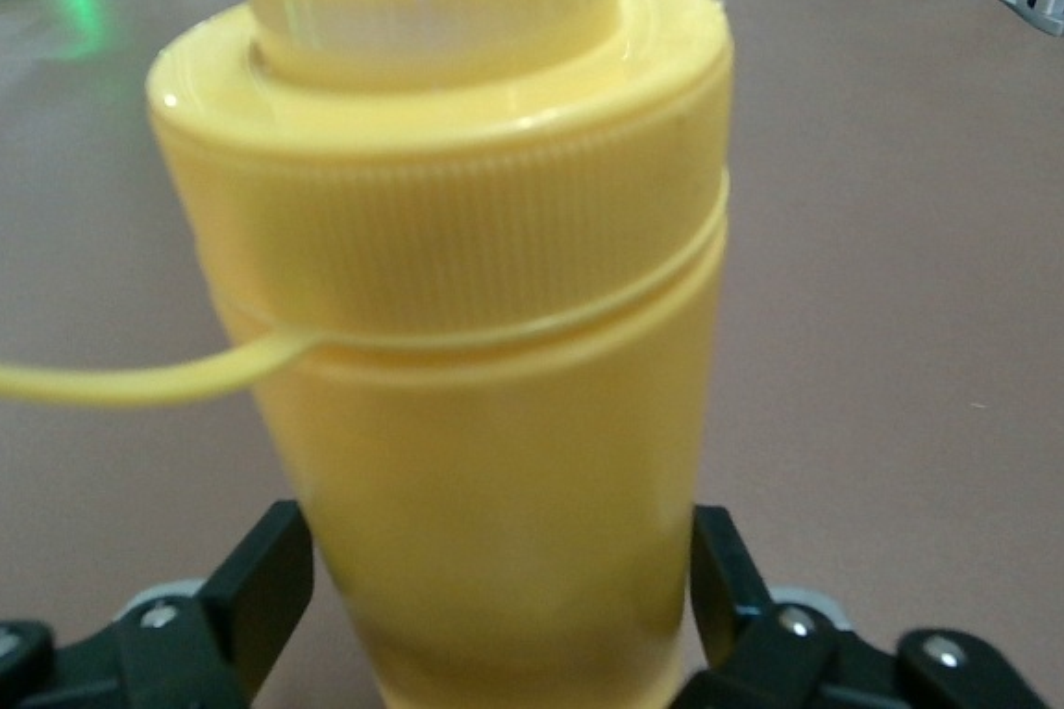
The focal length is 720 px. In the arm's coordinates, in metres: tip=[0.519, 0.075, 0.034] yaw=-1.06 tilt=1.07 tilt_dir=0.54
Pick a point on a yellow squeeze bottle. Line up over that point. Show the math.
Yellow squeeze bottle: pixel (445, 152)
Going straight down, the gripper lands at: (507, 528)
Error right in the image: about 0.007 m, after correcting for the viewing angle (in raw pixels, the point is left of the landing spot)
Error up in the image: about -0.037 m, after correcting for the viewing angle (in raw pixels, the point is above the landing spot)
Image right, in the arm's axes = (cos(yaw), sin(yaw)) = (cos(-1.06), sin(-1.06)) = (0.489, -0.872)
Image up, in the arm's axes = (-sin(yaw), cos(yaw)) = (0.872, 0.489)
Move = error right * image right + error up * image up = 0.007 * (0.489, -0.872) + (-0.037) * (0.872, 0.489) = (-0.029, -0.024) m
Goal = tip + move = (0.519, 0.075) + (-0.029, -0.024) = (0.490, 0.051) m
Length of the move = sqrt((-0.029)^2 + (-0.024)^2) = 0.038 m
Lined up already (within 0.02 m)? 0.038 >= 0.02, so no
